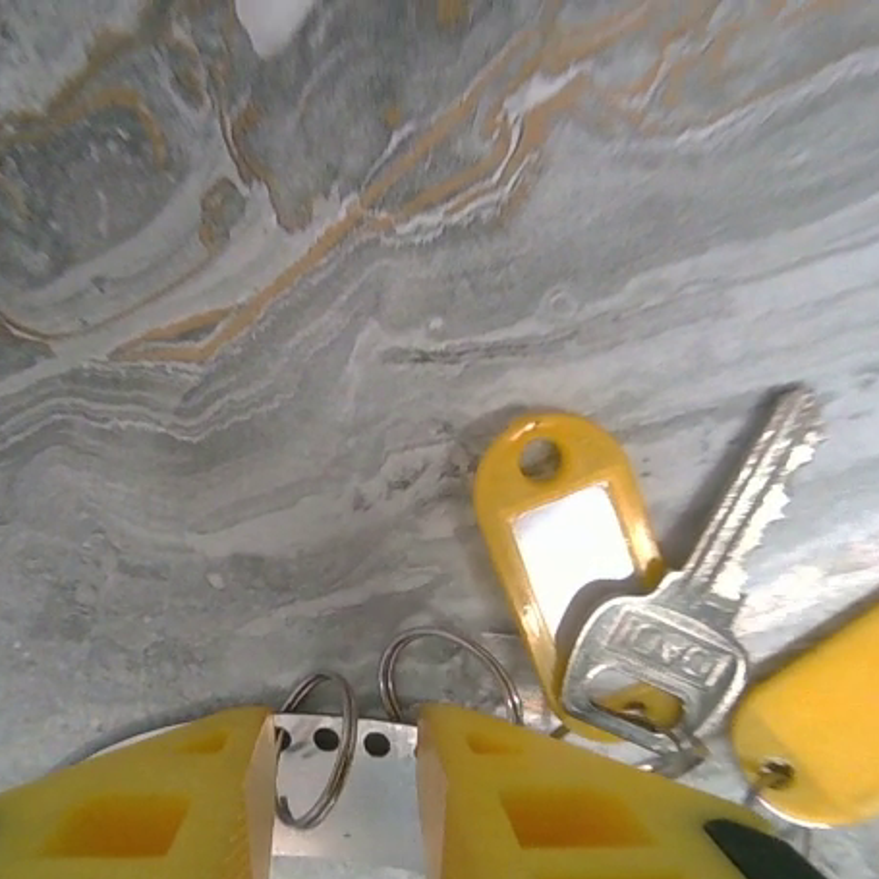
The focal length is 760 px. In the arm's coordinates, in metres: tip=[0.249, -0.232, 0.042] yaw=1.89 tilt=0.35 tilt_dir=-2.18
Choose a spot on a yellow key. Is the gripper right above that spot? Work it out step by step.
Yellow key: pixel (557, 493)
Where the gripper would land: (380, 659)
Offset right in the picture: about 0.026 m
Offset up in the picture: about 0.028 m
Picture right, in the arm's axes = (cos(yaw), sin(yaw)) = (cos(1.89), sin(1.89)) = (-0.314, 0.949)
Picture up, in the arm's axes = (-sin(yaw), cos(yaw)) = (-0.949, -0.314)
Move = offset right * picture right + offset up * picture up = 0.026 * (-0.314, 0.949) + 0.028 * (-0.949, -0.314) = (-0.035, 0.016) m
Goal = tip + move = (0.249, -0.232) + (-0.035, 0.016) = (0.214, -0.216) m
Distance to move = sqrt((-0.035)^2 + 0.016^2) = 0.038 m
Lined up (within 0.02 m)? 0.038 >= 0.02, so no
